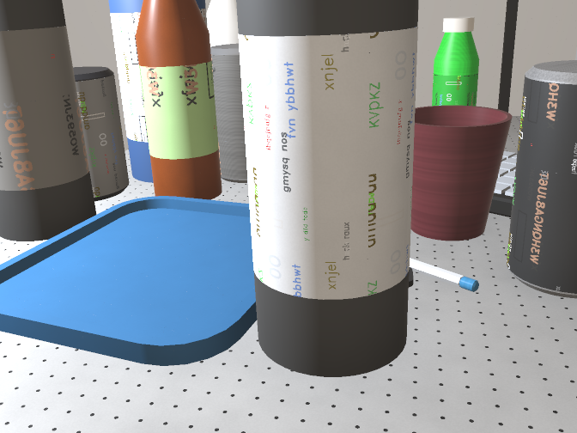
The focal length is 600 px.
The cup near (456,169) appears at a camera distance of 38.9 centimetres.
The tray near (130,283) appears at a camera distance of 36.5 centimetres.
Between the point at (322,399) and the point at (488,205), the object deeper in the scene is the point at (488,205).
